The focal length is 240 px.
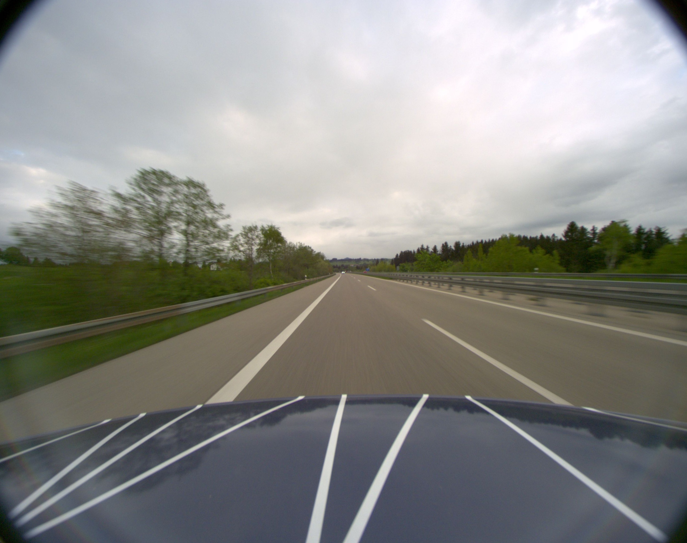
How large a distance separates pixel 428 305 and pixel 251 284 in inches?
807

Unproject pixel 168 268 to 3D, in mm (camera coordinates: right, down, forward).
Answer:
(-13273, -407, 18112)

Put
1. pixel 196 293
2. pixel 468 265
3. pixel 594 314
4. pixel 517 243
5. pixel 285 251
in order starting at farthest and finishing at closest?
pixel 468 265, pixel 285 251, pixel 517 243, pixel 196 293, pixel 594 314

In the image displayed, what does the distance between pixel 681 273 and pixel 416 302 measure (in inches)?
975

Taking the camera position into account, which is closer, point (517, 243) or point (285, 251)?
point (517, 243)

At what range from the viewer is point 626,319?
725 centimetres

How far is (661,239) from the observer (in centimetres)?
6977

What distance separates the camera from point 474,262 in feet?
156

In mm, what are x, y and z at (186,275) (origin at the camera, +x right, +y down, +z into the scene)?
(-12980, 122, 19759)

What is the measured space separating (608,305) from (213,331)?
1110 cm

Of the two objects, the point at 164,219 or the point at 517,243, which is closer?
the point at 164,219

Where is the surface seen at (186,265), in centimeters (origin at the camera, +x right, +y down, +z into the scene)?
(-1306, -68, 1985)

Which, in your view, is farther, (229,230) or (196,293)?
(229,230)

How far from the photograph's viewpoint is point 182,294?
16051mm

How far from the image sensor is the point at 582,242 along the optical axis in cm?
7472

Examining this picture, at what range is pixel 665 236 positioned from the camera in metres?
69.9

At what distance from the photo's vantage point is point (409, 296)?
45.8 ft

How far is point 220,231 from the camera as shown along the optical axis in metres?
20.6

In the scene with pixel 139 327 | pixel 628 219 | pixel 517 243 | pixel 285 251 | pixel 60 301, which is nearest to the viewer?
pixel 139 327

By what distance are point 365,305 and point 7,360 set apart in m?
9.88

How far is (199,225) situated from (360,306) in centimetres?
1710

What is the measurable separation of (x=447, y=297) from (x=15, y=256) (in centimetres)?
2552

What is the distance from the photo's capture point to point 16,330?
863cm
